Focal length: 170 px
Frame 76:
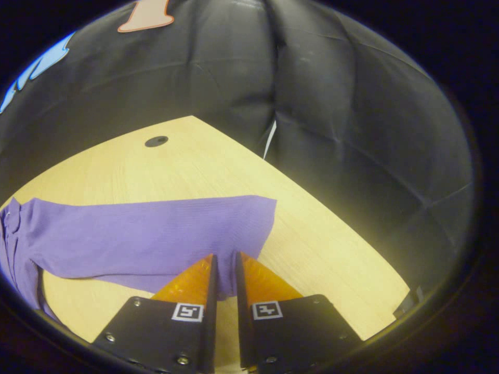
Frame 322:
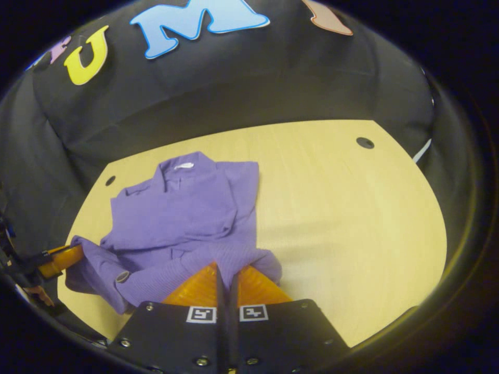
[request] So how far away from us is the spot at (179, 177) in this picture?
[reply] 38.6 cm
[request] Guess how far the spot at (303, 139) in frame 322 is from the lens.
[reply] 42.4 cm
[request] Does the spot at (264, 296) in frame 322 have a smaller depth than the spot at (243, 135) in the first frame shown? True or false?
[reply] true
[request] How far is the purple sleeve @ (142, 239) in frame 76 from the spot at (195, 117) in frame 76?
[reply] 48.2 cm
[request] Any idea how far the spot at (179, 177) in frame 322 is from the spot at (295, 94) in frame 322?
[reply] 41.7 cm
